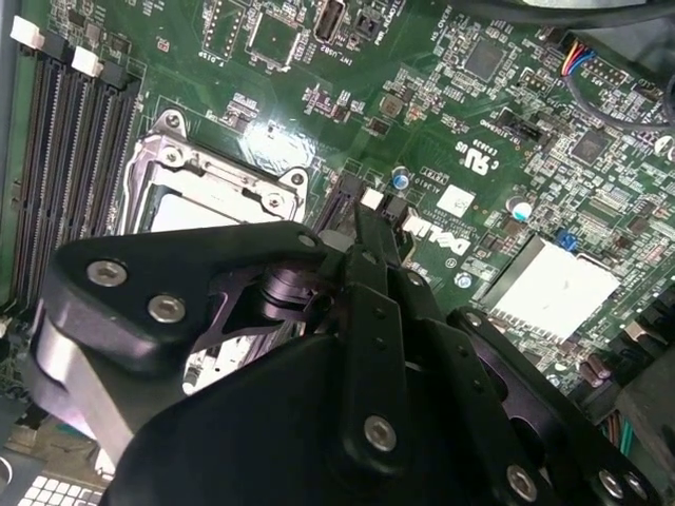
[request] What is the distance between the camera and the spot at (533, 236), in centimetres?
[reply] It's about 19.0 centimetres away.
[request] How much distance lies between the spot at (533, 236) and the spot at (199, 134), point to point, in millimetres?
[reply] Close to 154 millimetres.
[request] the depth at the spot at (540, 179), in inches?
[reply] 7.0 inches, roughly.
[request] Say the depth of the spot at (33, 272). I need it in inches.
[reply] Estimated at 8.2 inches.
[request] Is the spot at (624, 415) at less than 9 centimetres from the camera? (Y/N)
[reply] N
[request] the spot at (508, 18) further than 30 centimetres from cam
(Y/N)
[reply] N
